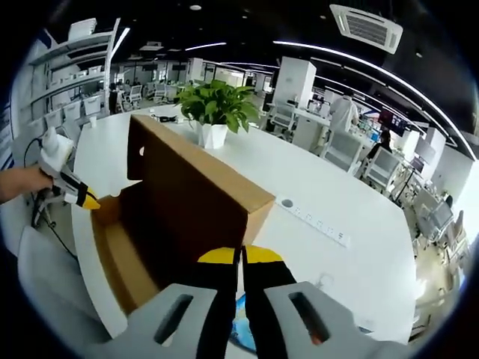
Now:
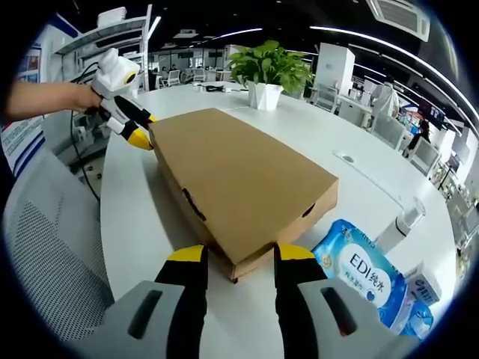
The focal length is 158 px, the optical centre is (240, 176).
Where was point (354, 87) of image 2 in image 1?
[314, 98]
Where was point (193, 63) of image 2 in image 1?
[156, 76]
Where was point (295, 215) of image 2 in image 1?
hidden
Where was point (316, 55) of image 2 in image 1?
[278, 69]
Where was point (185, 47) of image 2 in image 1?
[150, 59]
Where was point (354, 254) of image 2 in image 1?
hidden
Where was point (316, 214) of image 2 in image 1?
hidden
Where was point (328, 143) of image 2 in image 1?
[268, 187]
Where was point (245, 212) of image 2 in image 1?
hidden
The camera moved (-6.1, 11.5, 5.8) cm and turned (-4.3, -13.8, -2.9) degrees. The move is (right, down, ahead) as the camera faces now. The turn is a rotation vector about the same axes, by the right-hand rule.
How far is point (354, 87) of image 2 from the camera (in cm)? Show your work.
In image 1: (314, 98)
Lens distortion: too large to triangulate
Depth by eye ≈ 403.5 cm
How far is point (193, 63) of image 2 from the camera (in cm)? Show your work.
In image 1: (156, 76)
Lens distortion: too large to triangulate
Depth by eye ≈ 535.7 cm
